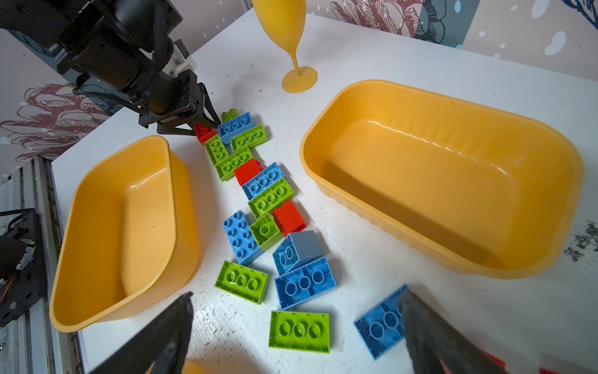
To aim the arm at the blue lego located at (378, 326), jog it 8 centimetres right and 12 centimetres down.
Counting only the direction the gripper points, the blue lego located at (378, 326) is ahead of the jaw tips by 6 centimetres.
